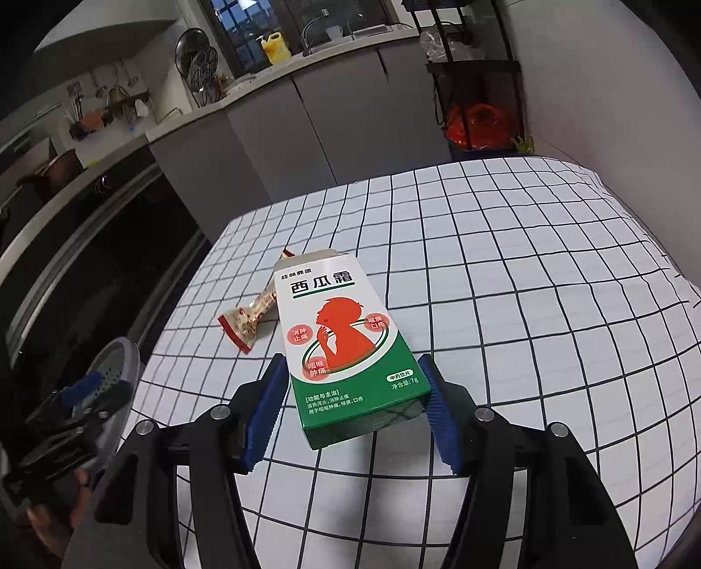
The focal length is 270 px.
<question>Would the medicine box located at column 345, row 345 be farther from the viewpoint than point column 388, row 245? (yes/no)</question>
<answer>No</answer>
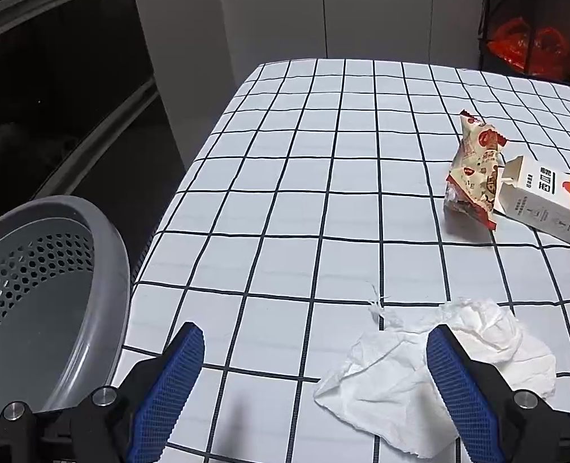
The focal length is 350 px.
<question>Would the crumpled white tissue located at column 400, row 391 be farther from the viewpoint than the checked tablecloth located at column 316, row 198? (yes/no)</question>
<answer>No</answer>
